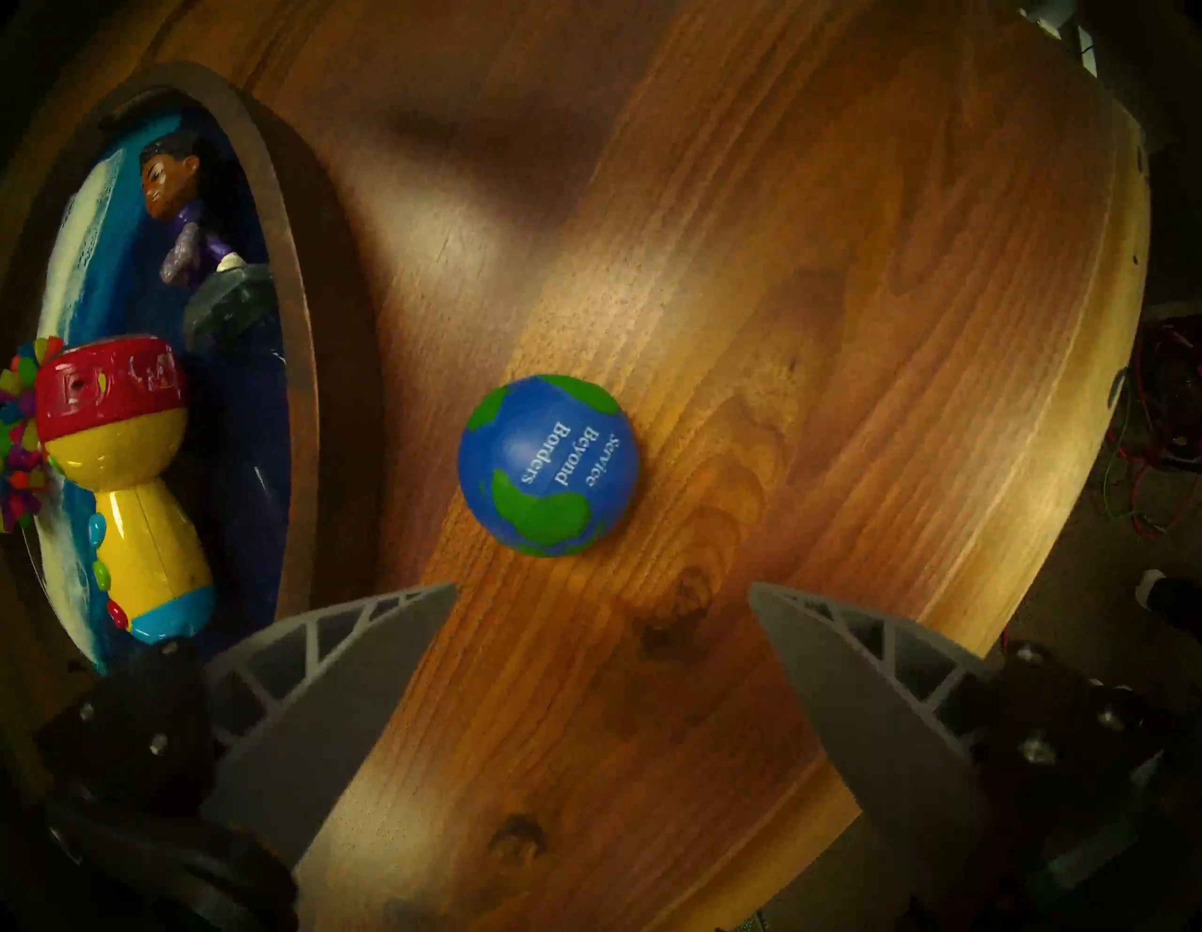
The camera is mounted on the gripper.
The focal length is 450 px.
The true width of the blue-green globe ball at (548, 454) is 0.060 m.
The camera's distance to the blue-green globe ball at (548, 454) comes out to 0.136 m.
